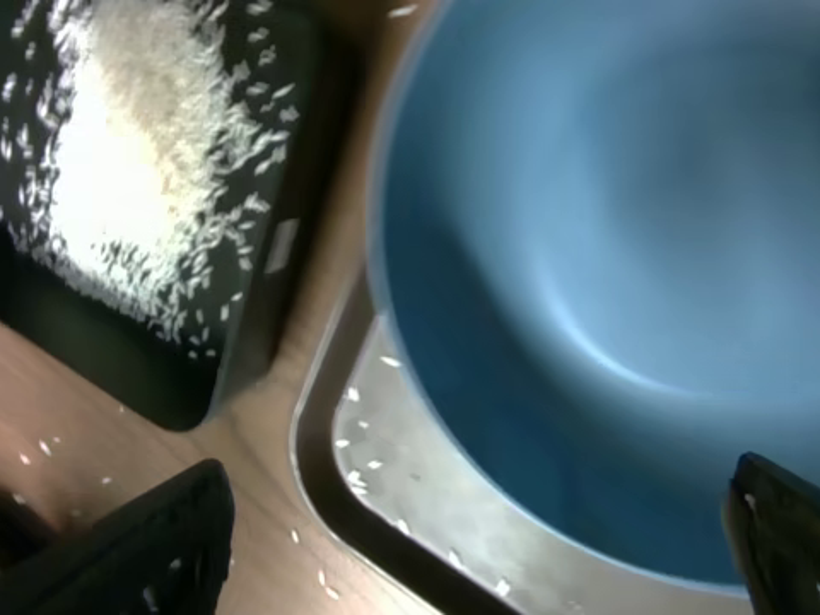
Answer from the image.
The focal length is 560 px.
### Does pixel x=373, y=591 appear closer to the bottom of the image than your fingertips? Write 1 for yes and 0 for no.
1

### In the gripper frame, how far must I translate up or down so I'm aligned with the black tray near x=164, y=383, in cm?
7.3 down

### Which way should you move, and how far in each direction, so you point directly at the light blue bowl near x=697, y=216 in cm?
7.7 to the right; 2.0 up

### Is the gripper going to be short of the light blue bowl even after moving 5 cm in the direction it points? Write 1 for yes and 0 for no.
1

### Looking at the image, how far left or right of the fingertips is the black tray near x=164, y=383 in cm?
14.7 to the left

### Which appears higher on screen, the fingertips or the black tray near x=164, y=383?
the black tray near x=164, y=383

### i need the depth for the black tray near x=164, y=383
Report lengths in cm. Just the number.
26.4

